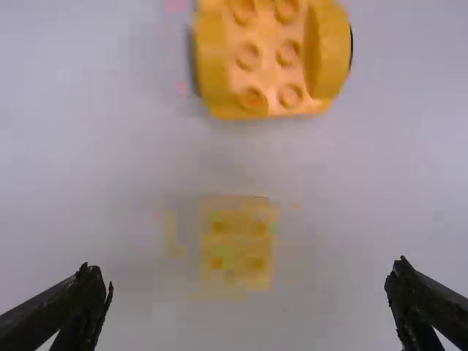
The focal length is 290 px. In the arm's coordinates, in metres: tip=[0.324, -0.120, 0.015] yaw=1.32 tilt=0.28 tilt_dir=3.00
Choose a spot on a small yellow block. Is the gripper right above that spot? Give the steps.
Small yellow block: pixel (238, 245)
Where the gripper would land: (243, 245)
Offset right in the picture ≈ -0.002 m
Offset up in the picture ≈ 0.000 m
Picture right, in the arm's axes = (cos(yaw), sin(yaw)) = (cos(1.32), sin(1.32)) = (0.248, 0.969)
Picture up, in the arm's axes = (-sin(yaw), cos(yaw)) = (-0.969, 0.248)
Move = offset right × picture right + offset up × picture up = -0.002 × (0.248, 0.969) + 0.000 × (-0.969, 0.248) = (0.000, -0.002) m
Goal = tip + move = (0.324, -0.120) + (0.000, -0.002) = (0.324, -0.122) m
Distance to move = √(0.000² + (-0.002)²) = 0.002 m
Lined up (within 0.02 m)? 0.002 < 0.02, so yes
